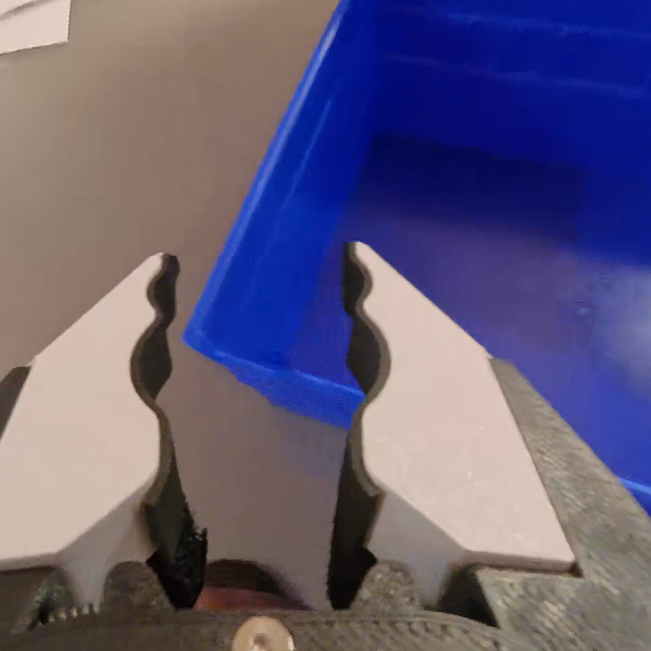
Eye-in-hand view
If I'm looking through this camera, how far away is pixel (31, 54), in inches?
14.2 in
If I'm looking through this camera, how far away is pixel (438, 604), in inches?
2.8 in
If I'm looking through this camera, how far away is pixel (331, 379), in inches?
10.1 in
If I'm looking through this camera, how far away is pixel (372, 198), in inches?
11.5 in
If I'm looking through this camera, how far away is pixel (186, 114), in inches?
13.1 in
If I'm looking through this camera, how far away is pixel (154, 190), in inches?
12.1 in
